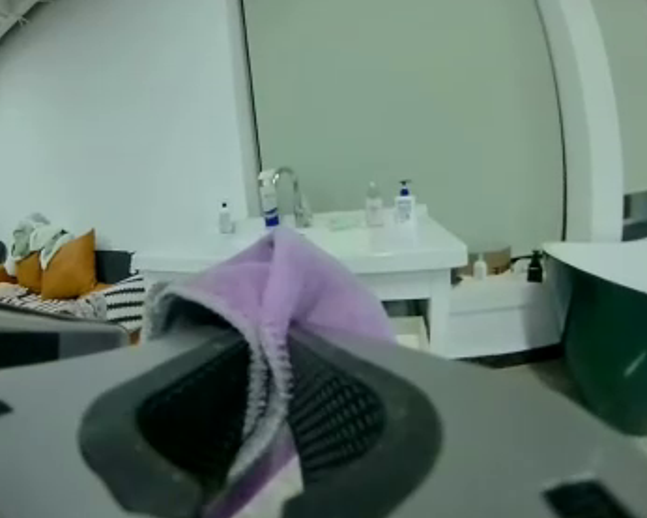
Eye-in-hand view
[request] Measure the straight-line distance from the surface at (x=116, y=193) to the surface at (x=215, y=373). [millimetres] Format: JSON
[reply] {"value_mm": 1711}
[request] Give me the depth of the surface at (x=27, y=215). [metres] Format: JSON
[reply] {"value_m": 1.536}
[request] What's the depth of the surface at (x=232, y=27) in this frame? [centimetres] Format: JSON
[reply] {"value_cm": 101.0}
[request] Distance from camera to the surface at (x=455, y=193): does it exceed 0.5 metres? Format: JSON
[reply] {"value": true}
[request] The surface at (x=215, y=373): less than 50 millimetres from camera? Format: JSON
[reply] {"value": false}
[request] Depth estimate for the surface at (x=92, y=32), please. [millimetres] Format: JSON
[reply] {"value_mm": 1013}
